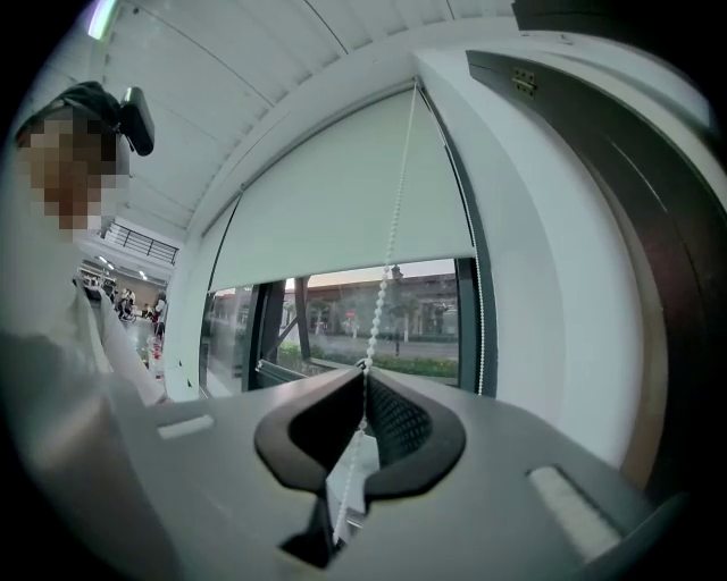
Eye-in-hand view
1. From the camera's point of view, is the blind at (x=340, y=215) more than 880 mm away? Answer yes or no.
No.
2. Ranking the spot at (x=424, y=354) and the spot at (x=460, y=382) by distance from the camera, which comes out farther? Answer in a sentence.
In this photo, of the spot at (x=424, y=354) and the spot at (x=460, y=382), the more distant one is the spot at (x=424, y=354).
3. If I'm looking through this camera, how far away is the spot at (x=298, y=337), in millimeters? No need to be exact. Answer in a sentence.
In this image, the depth of the spot at (x=298, y=337) is roughly 652 mm.
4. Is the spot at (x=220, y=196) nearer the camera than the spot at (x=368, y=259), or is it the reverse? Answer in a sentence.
Of the spot at (x=368, y=259) and the spot at (x=220, y=196), the one nearer the lens is the spot at (x=368, y=259).
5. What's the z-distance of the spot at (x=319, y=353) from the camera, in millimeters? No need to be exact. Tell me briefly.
The depth at the spot at (x=319, y=353) is 583 mm.
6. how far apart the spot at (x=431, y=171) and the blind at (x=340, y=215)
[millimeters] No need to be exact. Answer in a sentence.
Going straight from the spot at (x=431, y=171) to the blind at (x=340, y=215) covers 300 mm.
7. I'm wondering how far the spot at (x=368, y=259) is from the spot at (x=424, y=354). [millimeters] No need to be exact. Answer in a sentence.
The distance from the spot at (x=424, y=354) to the spot at (x=368, y=259) is 288 mm.
